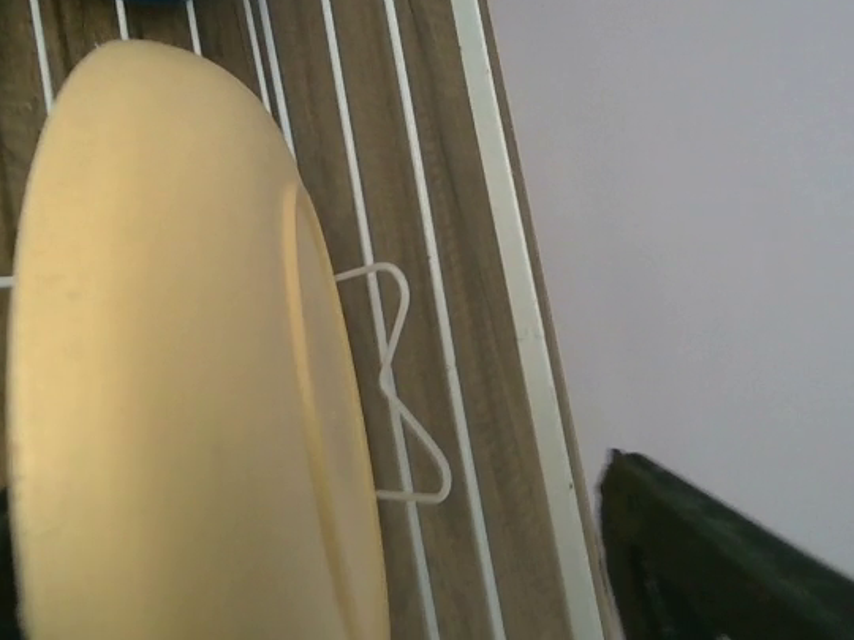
Input: which direction should the robot hand go, and how much, to face the plate @ (176, 364) straight on
Don't use digits.
Output: two centimetres to the left, three centimetres up
